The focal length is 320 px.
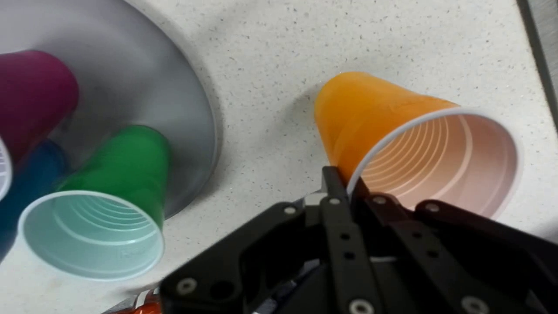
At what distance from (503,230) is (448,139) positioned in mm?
96

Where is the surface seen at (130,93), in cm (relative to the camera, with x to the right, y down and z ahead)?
(-13.8, -5.4, 28.9)

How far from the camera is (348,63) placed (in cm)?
28.8

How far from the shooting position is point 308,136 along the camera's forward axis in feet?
1.074

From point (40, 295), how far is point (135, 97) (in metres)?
0.350

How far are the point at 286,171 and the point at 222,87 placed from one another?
0.114m

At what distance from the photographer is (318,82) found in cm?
29.6

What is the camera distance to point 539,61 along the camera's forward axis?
29.7 cm

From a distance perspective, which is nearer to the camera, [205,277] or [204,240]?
[205,277]

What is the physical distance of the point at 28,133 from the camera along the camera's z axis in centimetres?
20.5

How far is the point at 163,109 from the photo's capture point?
298mm

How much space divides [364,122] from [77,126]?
0.277m

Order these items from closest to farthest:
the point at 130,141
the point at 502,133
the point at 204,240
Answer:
the point at 502,133
the point at 130,141
the point at 204,240

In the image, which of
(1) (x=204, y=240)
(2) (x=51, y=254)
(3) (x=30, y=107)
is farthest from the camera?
(1) (x=204, y=240)

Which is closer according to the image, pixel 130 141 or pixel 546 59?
pixel 130 141

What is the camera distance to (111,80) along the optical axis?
0.281 m

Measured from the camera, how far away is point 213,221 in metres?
0.383

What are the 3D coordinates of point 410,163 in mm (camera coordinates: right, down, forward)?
(87, 7, 215)

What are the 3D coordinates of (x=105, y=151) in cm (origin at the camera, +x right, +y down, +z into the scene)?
(-14.3, -0.2, 25.9)

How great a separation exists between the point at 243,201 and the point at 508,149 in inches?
10.71

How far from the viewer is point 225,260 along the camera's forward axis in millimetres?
93

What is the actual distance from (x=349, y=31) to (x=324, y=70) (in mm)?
39

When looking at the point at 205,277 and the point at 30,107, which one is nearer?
the point at 205,277
